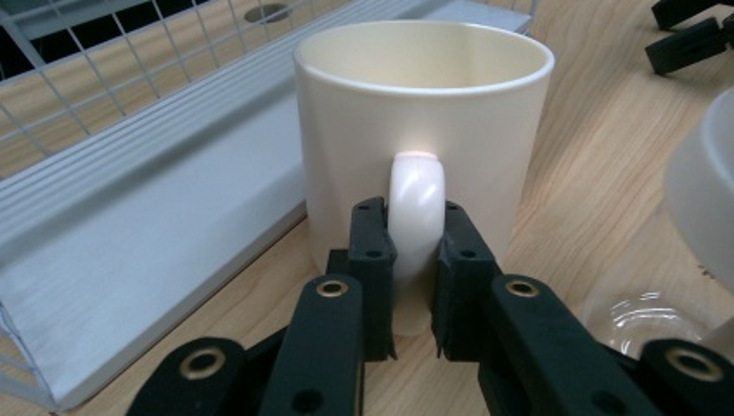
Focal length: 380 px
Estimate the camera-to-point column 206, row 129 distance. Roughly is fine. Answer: 237 millimetres
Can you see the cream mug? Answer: yes
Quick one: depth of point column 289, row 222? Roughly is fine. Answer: 194 millimetres
